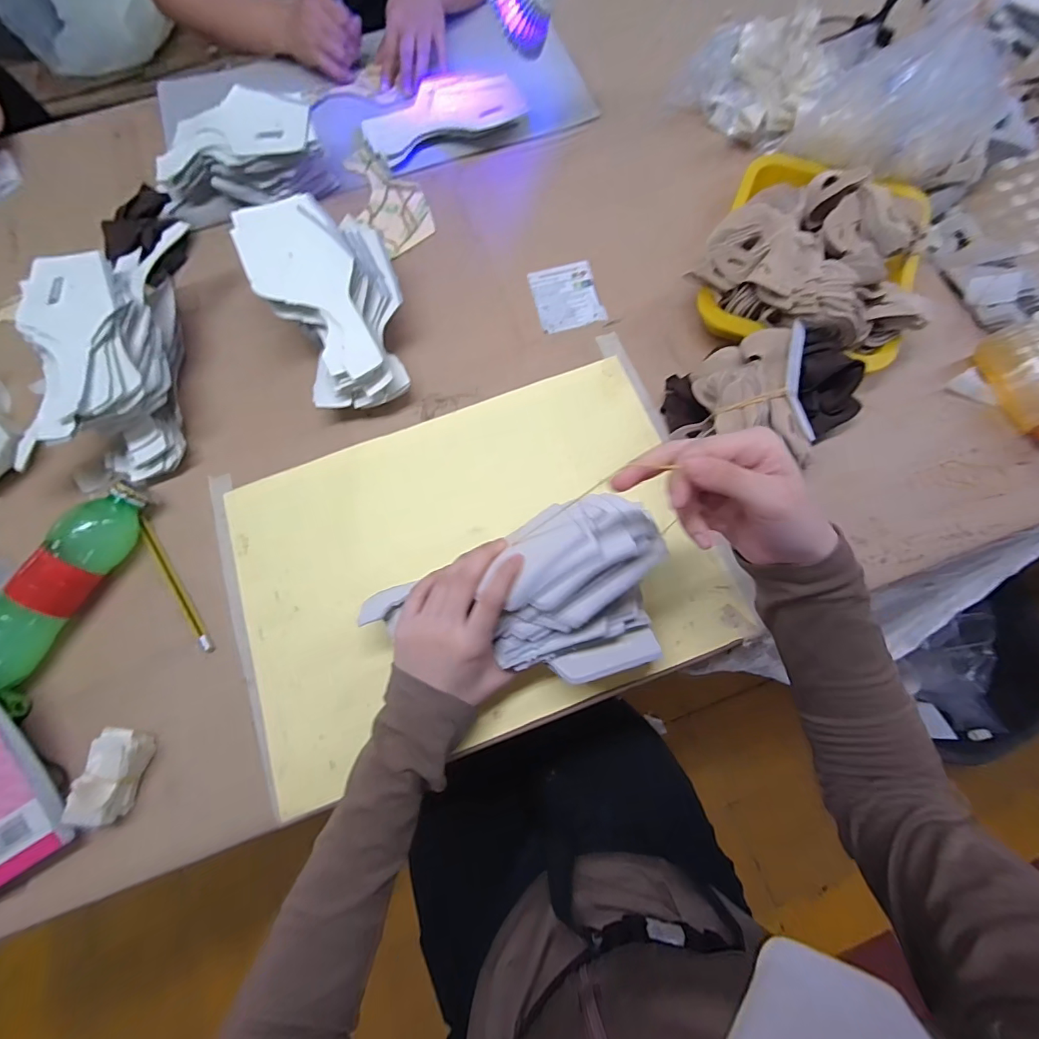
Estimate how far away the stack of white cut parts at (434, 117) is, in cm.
61.7
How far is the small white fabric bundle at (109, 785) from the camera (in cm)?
38.7
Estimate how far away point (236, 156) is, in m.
0.534
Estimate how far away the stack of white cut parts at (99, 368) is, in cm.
48.2
